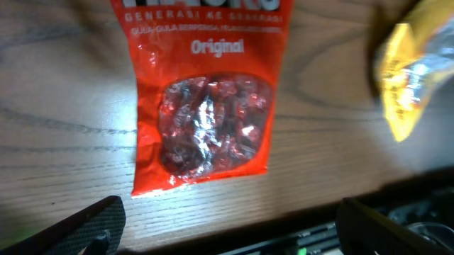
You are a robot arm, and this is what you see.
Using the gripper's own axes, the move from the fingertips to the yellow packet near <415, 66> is 147 mm right, 36 mm up and 112 mm forward.
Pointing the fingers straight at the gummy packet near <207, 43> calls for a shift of 10 mm left and 59 mm up.
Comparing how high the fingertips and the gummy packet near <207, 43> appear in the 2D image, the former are lower.
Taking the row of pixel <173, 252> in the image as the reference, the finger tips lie above it.
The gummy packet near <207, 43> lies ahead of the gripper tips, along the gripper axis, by 53 mm.
